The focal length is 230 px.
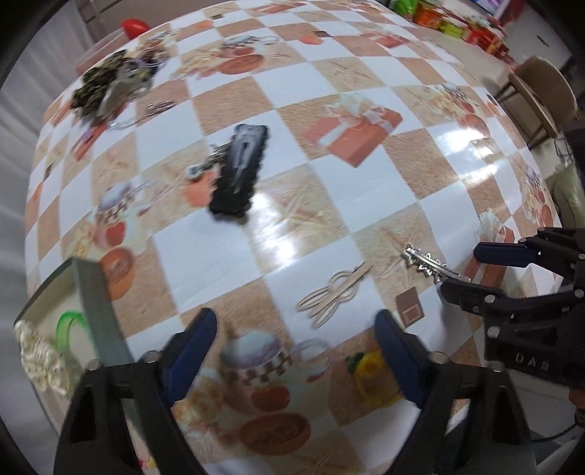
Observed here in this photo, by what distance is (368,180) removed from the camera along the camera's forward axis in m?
0.16

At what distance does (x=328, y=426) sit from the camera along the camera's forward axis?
0.12m

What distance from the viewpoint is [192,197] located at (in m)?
0.15

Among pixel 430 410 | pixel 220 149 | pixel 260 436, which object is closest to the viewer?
pixel 430 410

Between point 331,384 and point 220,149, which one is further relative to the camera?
point 220,149

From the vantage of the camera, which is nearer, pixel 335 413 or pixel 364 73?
pixel 335 413

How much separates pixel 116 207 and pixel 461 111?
39.9 cm

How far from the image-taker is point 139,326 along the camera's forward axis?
5.35 inches

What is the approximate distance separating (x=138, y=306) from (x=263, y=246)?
0.357 feet

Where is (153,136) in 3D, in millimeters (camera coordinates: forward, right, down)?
(165, -135, -108)

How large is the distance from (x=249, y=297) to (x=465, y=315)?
0.17 metres

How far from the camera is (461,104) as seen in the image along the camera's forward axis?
0.19 meters

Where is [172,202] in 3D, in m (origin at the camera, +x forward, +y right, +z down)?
(0.154, -0.094, -0.036)

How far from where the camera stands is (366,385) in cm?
13.1

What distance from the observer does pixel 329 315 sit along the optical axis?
0.467 ft

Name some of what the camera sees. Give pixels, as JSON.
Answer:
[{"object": "box", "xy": [91, 292]}]

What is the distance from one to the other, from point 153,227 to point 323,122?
16.3cm

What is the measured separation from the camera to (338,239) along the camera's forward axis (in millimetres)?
152
